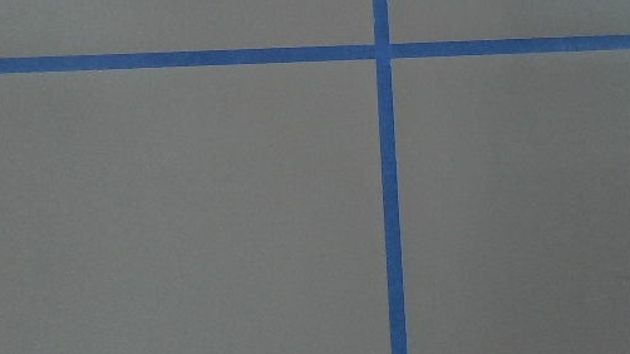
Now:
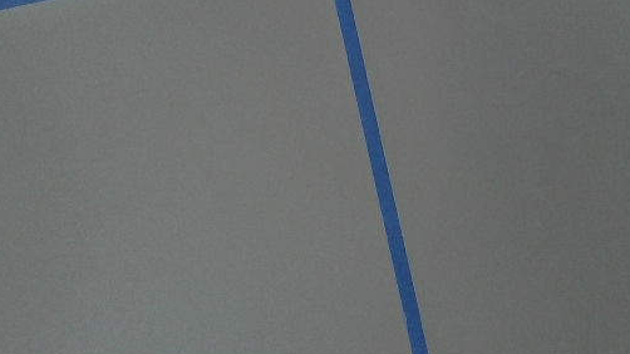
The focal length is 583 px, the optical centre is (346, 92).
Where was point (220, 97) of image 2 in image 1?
[247, 193]
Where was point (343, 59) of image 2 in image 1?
[376, 177]
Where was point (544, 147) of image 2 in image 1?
[564, 302]
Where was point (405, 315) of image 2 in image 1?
out of view
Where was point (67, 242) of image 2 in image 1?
[64, 316]
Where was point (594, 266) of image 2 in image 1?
out of view
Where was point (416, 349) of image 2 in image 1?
out of view
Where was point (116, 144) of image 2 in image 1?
[135, 223]
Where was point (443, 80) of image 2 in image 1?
[472, 216]
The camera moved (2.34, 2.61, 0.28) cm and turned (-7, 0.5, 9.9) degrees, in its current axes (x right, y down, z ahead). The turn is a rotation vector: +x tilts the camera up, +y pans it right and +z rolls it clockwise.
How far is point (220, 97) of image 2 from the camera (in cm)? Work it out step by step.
Same point in image 1: (247, 193)
Lens distortion: small
Corrected for the turn = (247, 193) rotated by (7, -0.5, -9.9) degrees = (256, 137)
Shift in y = 137 - 97 = 40 px
Pixels from centre = 137 - 92 = 45 px
Depth = (focal length · move down - pixels from centre · move ahead) / shift = (583 · 2.61 - 45 · 0.28) / 40 = (1521.63 - 12.6) / 40 = 1509.03 / 40 = 37.7 cm
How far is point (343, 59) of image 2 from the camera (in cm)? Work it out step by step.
Same point in image 1: (376, 177)
Lens distortion: small
Corrected for the turn = (376, 177) rotated by (7, -0.5, -9.9) degrees = (379, 100)
Shift in y = 100 - 59 = 41 px
Pixels from centre = 100 - 92 = 8 px
Depth = (focal length · move down - pixels from centre · move ahead) / shift = (583 · 2.61 - 8 · 0.28) / 41 = (1521.63 - 2.24) / 41 = 1519.39 / 41 = 37.1 cm
